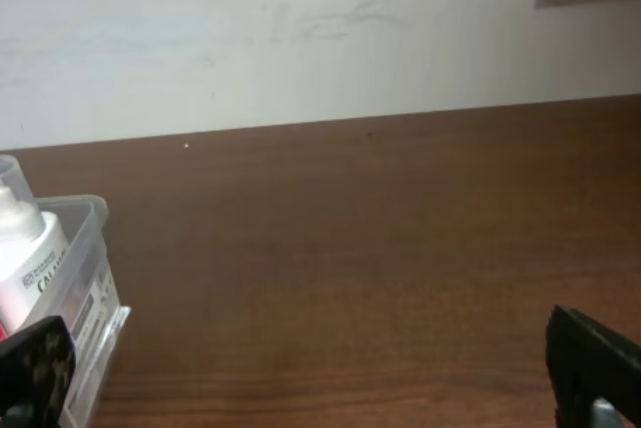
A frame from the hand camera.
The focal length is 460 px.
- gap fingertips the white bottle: 21 cm
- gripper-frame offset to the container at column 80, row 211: 13 cm left, 7 cm down, 18 cm forward
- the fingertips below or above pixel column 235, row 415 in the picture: above
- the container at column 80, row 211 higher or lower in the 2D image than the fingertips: higher
